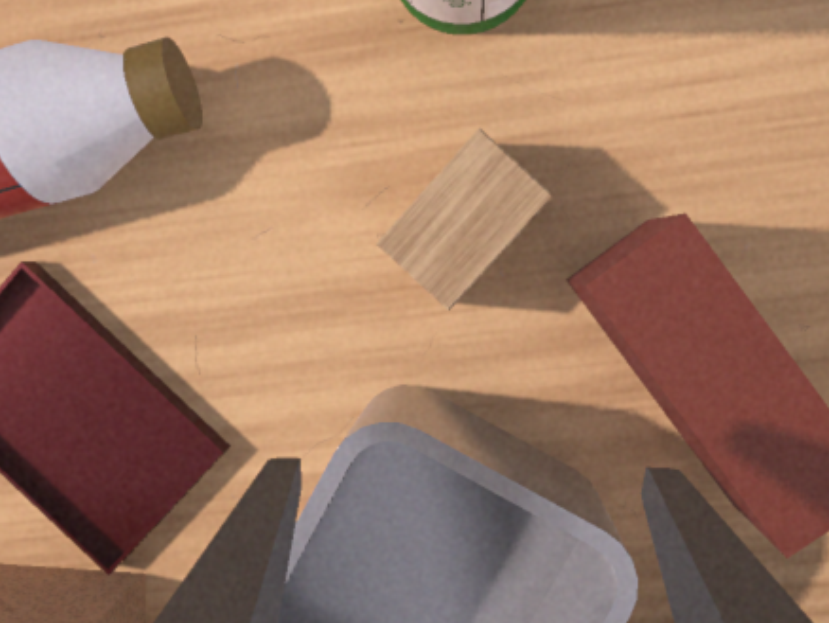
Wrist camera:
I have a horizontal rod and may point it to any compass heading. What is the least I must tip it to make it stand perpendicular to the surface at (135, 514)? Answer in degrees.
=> 90 degrees.
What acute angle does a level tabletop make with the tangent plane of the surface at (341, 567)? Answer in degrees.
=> 0 degrees.
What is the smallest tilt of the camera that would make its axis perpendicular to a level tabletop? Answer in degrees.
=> 6 degrees.
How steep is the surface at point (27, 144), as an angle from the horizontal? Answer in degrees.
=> 26 degrees.
